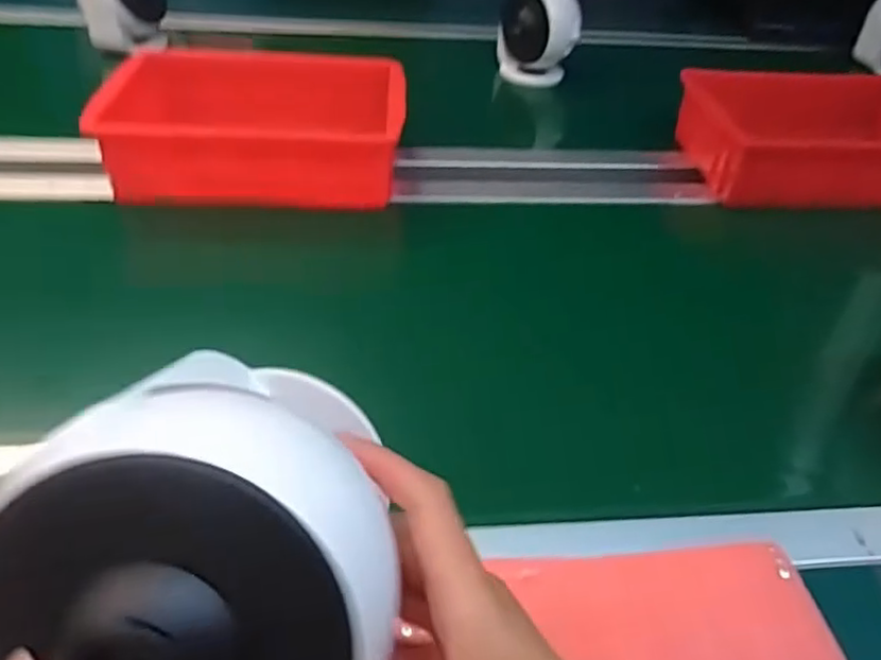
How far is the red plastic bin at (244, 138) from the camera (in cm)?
78.3
